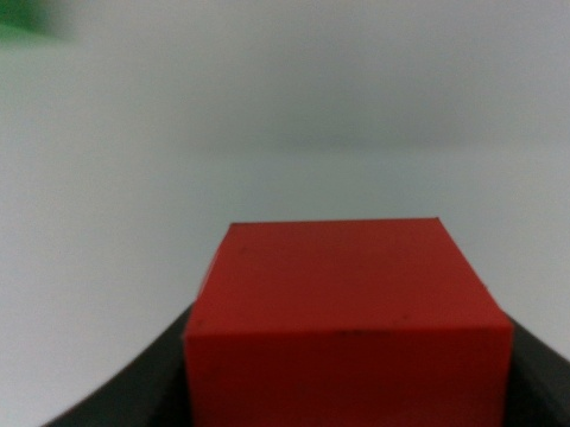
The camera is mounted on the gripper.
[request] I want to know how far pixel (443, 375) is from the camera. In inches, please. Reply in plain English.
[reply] From where the picture was taken, pixel (443, 375) is about 3.7 inches away.
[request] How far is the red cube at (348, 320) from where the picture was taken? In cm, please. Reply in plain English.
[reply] From the viewpoint of this photo, the red cube at (348, 320) is 9.3 centimetres away.
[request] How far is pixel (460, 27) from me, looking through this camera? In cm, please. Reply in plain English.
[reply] From the viewpoint of this photo, pixel (460, 27) is 18.8 centimetres away.
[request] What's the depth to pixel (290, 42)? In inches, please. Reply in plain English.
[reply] From the lens, pixel (290, 42) is about 7.6 inches away.
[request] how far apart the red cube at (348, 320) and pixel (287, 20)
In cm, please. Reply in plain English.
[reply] The segment joining the red cube at (348, 320) and pixel (287, 20) has a length of 13.2 centimetres.
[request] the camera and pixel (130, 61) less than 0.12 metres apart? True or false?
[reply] false
